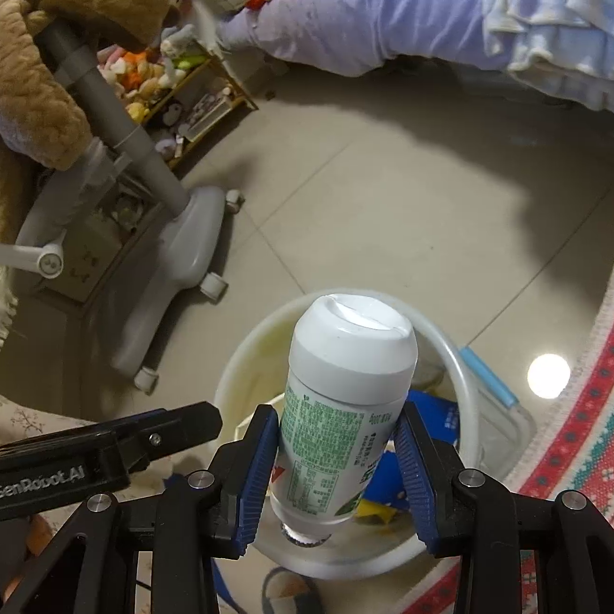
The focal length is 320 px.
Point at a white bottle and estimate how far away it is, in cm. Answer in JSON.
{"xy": [352, 361], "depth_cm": 8.5}
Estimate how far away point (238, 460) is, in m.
0.077
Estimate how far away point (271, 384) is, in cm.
29.1
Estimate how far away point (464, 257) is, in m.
0.557
